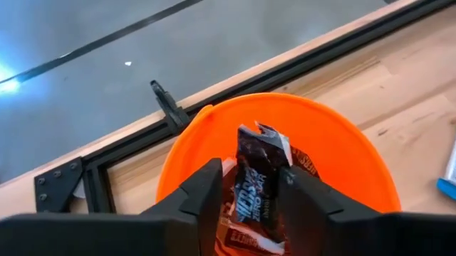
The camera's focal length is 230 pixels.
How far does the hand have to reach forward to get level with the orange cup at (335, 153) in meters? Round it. Approximately 0.05 m
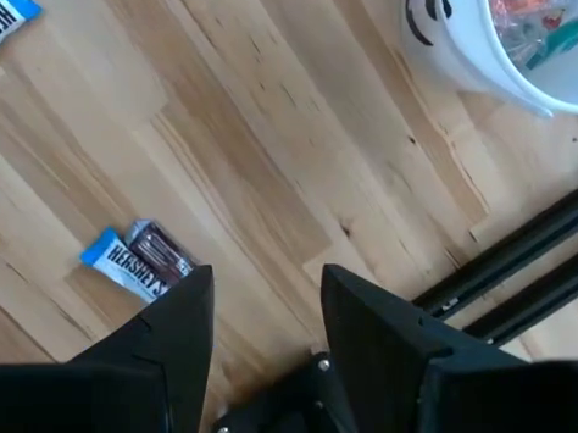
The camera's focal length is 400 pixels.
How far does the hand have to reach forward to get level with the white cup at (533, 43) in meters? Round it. Approximately 0.17 m
